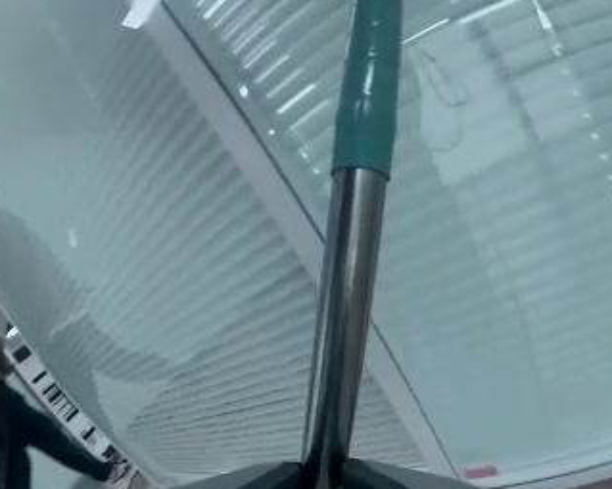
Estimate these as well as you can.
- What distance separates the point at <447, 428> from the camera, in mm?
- about 339 mm
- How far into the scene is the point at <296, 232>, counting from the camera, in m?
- about 0.317 m
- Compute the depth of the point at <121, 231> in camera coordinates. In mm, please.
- about 432 mm
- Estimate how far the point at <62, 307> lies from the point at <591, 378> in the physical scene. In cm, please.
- about 100.9 cm
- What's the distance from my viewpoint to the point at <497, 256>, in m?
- about 0.270 m
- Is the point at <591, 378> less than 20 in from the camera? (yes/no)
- yes
